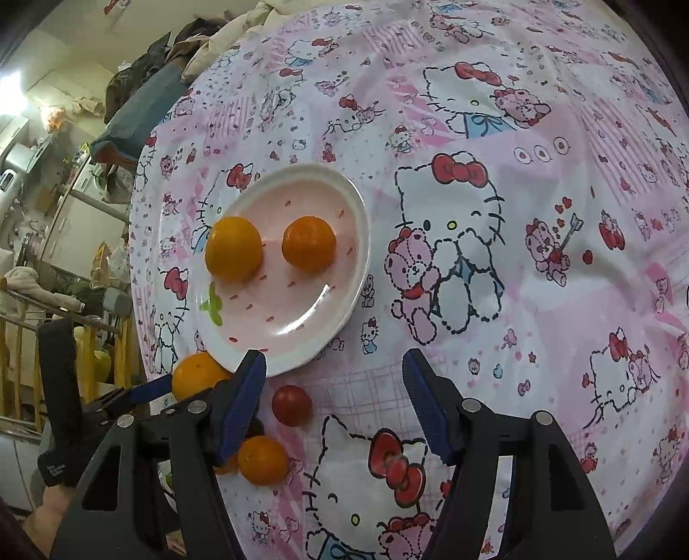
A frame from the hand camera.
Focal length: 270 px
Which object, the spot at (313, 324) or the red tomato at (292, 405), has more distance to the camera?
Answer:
Comparing the red tomato at (292, 405) and the spot at (313, 324), the more distant object is the spot at (313, 324).
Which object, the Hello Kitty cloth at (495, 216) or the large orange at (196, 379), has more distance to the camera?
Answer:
Comparing the large orange at (196, 379) and the Hello Kitty cloth at (495, 216), the more distant object is the large orange.
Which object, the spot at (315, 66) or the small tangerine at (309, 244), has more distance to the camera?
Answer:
Comparing the small tangerine at (309, 244) and the spot at (315, 66), the more distant object is the spot at (315, 66).
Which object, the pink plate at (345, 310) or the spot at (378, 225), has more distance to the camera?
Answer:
Comparing the spot at (378, 225) and the pink plate at (345, 310), the more distant object is the spot at (378, 225).
